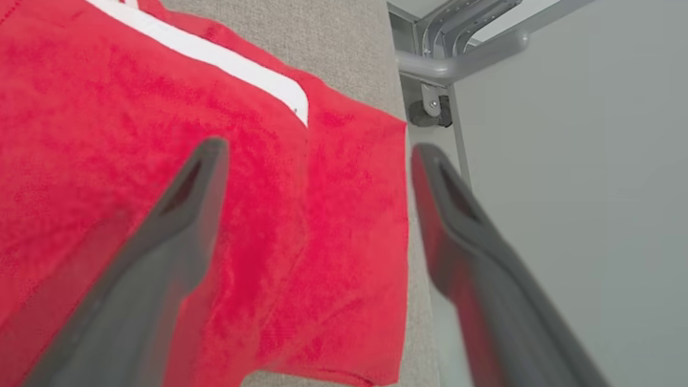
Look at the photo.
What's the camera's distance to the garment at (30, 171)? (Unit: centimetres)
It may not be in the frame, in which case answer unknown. 13.0
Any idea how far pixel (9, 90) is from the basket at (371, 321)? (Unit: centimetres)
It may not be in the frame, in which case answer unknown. unknown
